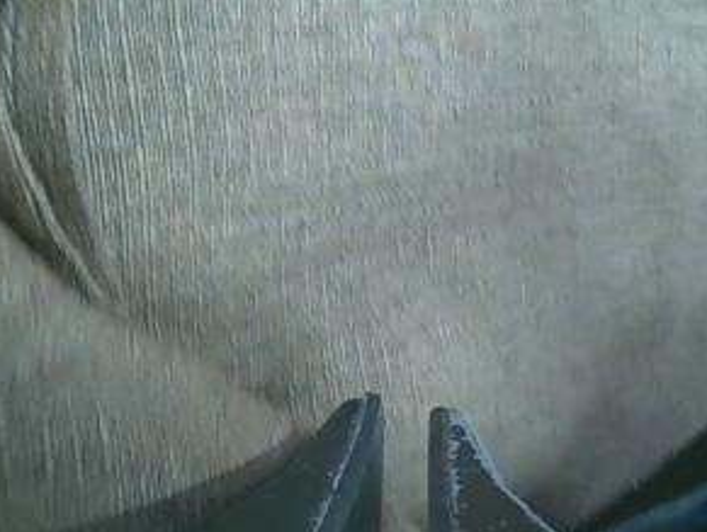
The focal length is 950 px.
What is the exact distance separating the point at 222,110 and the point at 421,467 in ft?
0.269

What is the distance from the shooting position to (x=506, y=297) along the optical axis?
19.6 cm

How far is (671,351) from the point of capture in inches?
9.39

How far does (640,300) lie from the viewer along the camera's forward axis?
227 millimetres

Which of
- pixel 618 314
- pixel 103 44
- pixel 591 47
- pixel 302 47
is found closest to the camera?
pixel 103 44

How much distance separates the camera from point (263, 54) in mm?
151

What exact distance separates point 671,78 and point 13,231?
153 millimetres

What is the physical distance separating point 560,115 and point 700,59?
0.170 feet

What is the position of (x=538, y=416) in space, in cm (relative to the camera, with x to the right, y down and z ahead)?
(4.1, 3.4, 20.9)

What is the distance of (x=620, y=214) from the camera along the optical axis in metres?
0.215

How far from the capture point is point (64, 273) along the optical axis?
13.4 centimetres

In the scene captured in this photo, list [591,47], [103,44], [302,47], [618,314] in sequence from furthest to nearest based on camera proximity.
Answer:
[618,314]
[591,47]
[302,47]
[103,44]

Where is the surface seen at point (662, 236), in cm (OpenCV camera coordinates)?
(7.6, -0.7, 22.7)

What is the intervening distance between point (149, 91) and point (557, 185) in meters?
0.095

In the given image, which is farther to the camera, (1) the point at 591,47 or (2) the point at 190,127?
(1) the point at 591,47

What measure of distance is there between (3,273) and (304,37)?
0.200ft

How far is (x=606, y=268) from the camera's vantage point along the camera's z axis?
0.216 metres

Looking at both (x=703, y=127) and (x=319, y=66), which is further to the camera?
(x=703, y=127)

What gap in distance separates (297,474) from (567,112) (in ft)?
0.375

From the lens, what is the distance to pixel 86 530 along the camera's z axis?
0.132m

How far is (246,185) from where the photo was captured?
6.02 inches

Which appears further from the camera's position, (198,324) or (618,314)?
(618,314)

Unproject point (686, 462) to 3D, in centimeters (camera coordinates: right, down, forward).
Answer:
(6.4, 3.8, 17.5)
